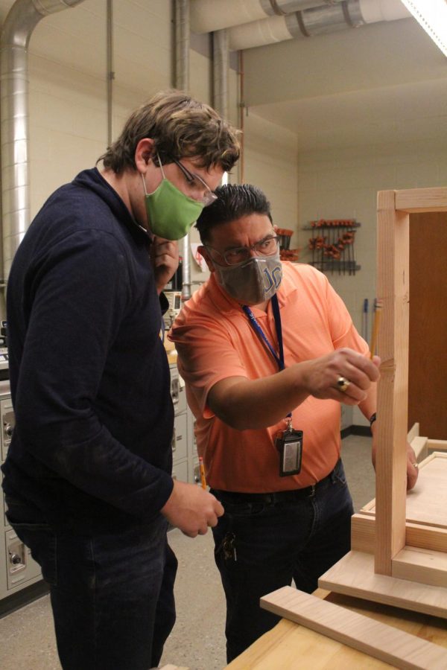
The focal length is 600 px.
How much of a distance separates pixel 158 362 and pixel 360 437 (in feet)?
15.7

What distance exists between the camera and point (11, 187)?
293 cm

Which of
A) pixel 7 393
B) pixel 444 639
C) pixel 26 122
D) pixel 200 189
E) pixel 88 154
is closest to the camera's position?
pixel 444 639

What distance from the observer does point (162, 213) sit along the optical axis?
1.18m

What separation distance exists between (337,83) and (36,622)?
3.81 m

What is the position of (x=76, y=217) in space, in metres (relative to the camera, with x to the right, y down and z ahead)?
(-0.25, -0.20, 1.01)

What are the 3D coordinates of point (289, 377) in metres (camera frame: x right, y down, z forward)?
(0.12, 0.08, 1.08)

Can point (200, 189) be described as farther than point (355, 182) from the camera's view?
No

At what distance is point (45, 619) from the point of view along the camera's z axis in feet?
8.39

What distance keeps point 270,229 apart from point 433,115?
164 inches

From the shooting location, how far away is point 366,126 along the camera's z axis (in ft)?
17.3

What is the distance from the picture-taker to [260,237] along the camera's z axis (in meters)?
1.42

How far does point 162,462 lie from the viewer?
1.20 meters

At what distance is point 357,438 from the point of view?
18.4 ft

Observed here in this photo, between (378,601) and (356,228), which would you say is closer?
(378,601)

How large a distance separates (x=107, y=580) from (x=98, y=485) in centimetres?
21

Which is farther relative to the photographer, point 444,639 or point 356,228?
point 356,228

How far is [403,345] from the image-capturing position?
112cm

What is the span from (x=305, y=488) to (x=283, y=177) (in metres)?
4.65

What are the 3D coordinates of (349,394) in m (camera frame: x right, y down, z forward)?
(0.20, 0.10, 0.98)

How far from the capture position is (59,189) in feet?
3.71

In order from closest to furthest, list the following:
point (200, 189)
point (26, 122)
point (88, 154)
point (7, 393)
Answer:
1. point (200, 189)
2. point (7, 393)
3. point (26, 122)
4. point (88, 154)

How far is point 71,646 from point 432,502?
0.77 m
